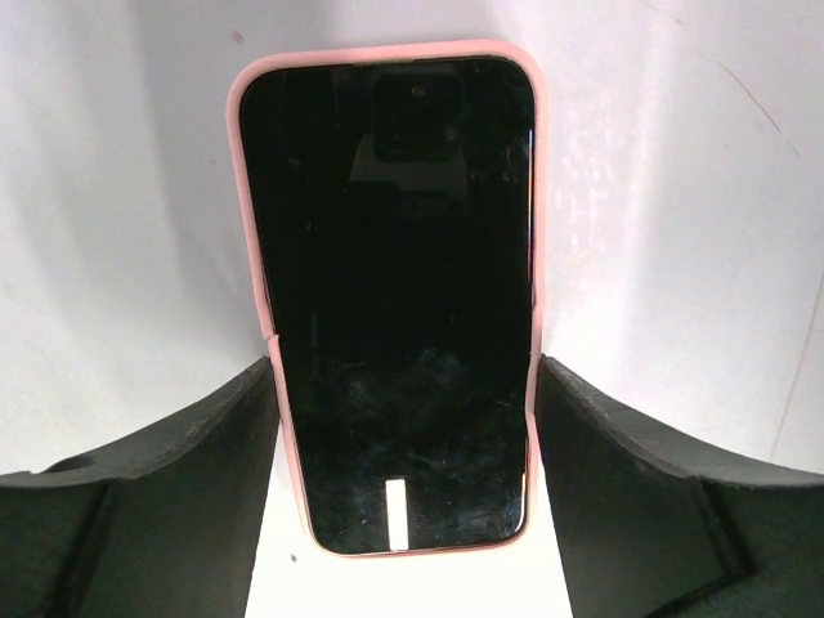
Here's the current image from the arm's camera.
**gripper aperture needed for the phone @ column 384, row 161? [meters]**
About 0.074 m across.

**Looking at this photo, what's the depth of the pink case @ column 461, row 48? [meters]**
About 0.118 m from the camera.

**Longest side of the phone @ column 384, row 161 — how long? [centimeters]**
It comes to about 14.5 cm.

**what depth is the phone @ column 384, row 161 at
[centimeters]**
Roughly 11.9 cm.

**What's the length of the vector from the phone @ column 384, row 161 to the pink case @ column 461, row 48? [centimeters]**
Somewhere around 3.2 cm.

